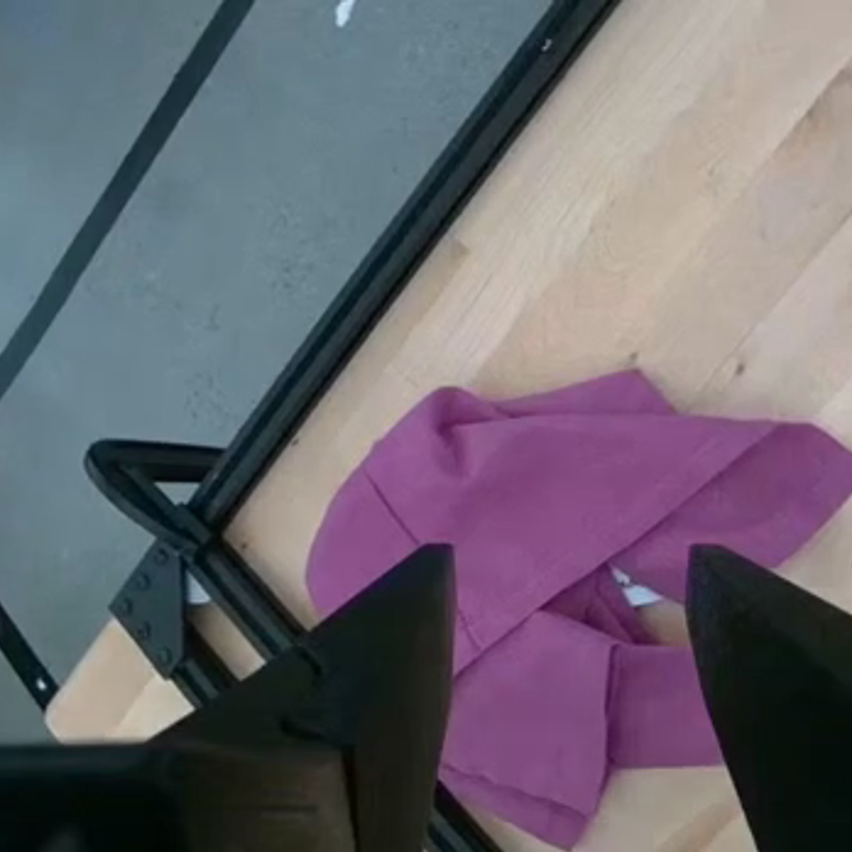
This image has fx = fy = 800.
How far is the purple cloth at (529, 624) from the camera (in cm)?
39.4
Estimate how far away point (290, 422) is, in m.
0.446
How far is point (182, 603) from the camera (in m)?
0.450
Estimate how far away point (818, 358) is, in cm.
36.0
